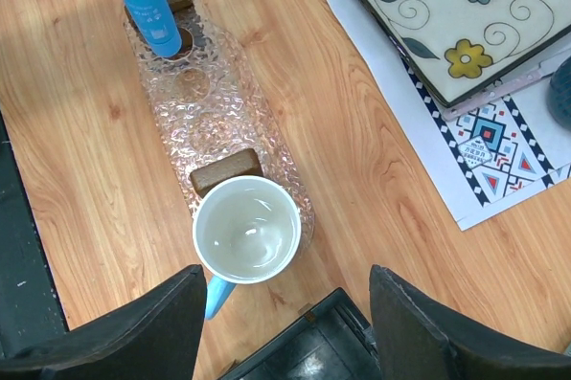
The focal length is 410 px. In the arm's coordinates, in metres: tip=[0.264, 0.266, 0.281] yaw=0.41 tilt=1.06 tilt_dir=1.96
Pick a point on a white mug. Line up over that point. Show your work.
White mug: pixel (248, 217)
Going straight down, the gripper lands at: (276, 294)
Gap right in the image: about -0.024 m
Gap up in the image: about 0.065 m
Image right, in the arm's axes = (cos(yaw), sin(yaw)) = (cos(0.41), sin(0.41)) = (0.917, 0.399)
Image up, in the arm's axes = (-sin(yaw), cos(yaw)) = (-0.399, 0.917)
Move = gap right * image right + gap up * image up = -0.024 * (0.917, 0.399) + 0.065 * (-0.399, 0.917) = (-0.048, 0.050) m
Target = tip + move = (0.264, 0.266) + (-0.048, 0.050) = (0.216, 0.316) m
Length of the move = sqrt((-0.048)^2 + 0.050^2) = 0.069 m
Lined up to begin with (within 0.02 m)? 0.069 >= 0.02, so no
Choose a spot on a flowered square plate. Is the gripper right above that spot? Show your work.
Flowered square plate: pixel (466, 40)
Going straight down, the gripper lands at: (276, 294)
Gap right in the image: about 0.203 m
Gap up in the image: about 0.265 m
Image right, in the arm's axes = (cos(yaw), sin(yaw)) = (cos(0.41), sin(0.41)) = (0.917, 0.399)
Image up, in the arm's axes = (-sin(yaw), cos(yaw)) = (-0.399, 0.917)
Move = gap right * image right + gap up * image up = 0.203 * (0.917, 0.399) + 0.265 * (-0.399, 0.917) = (0.080, 0.324) m
Target = tip + move = (0.264, 0.266) + (0.080, 0.324) = (0.344, 0.590) m
Length of the move = sqrt(0.080^2 + 0.324^2) = 0.334 m
Lined up (within 0.02 m)? 0.334 >= 0.02, so no
